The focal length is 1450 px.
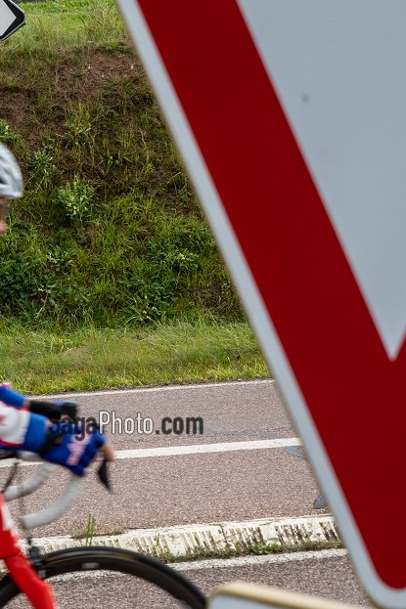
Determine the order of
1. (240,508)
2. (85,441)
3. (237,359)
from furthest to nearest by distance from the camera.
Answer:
1. (237,359)
2. (240,508)
3. (85,441)

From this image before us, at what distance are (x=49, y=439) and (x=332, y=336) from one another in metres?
2.70

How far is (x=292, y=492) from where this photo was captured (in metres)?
8.17

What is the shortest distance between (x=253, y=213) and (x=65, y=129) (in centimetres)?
1741

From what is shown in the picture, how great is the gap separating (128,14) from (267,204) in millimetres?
235

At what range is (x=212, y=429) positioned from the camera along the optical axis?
993 centimetres

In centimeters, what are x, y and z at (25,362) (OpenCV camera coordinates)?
(-159, 52, 1301)

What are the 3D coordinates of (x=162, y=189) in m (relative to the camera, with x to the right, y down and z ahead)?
(-0.50, -1.41, 18.01)

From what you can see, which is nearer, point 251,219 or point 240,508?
point 251,219

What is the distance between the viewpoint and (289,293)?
1.33 metres

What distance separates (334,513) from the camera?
4.35 ft

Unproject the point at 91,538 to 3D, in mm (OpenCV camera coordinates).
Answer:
(-548, 1150, 7082)

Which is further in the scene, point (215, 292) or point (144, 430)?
point (215, 292)

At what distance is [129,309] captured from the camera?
53.6ft

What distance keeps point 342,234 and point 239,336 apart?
13.1m

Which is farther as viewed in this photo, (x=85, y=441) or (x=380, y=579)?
(x=85, y=441)

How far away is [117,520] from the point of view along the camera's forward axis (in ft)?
25.0

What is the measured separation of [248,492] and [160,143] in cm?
1083

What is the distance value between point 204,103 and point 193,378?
10.8 meters

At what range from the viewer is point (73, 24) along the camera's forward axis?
20941 millimetres

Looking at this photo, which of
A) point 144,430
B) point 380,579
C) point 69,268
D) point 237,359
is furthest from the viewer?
point 69,268

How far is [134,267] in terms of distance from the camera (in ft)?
55.2

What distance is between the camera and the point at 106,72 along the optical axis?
19.4 metres
